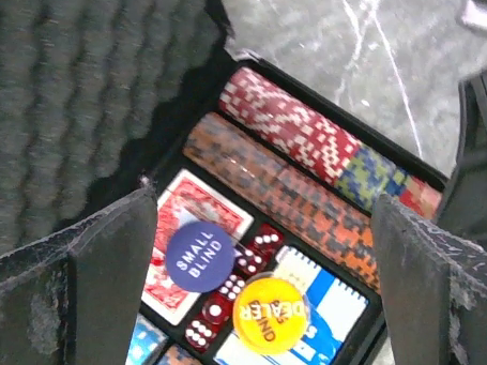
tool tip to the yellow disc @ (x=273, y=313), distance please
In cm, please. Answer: Distance is 18.0 cm.
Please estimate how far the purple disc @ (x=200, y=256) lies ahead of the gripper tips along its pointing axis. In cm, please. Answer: Estimated 5.8 cm.
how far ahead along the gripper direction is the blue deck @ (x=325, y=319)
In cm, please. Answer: Looks like 2.4 cm.
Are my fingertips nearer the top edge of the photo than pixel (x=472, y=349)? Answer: Yes.
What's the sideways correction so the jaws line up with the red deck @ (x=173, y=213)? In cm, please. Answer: That's 7.2 cm to the left.
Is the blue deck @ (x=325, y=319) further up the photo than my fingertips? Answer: No.
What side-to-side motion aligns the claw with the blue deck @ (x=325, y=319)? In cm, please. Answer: Approximately 3.6 cm to the right.
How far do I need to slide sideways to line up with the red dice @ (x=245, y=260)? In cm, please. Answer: I'd say 1.9 cm to the left.
